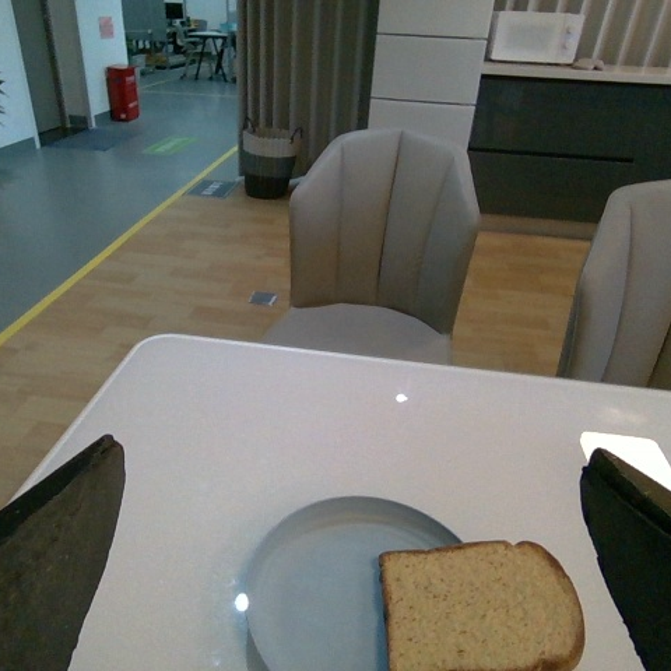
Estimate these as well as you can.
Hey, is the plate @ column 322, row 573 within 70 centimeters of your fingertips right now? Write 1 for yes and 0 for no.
1
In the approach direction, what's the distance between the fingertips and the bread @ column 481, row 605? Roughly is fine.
0.19 meters.
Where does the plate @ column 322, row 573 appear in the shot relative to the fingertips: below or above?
Below.
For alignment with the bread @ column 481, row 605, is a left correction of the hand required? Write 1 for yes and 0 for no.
0
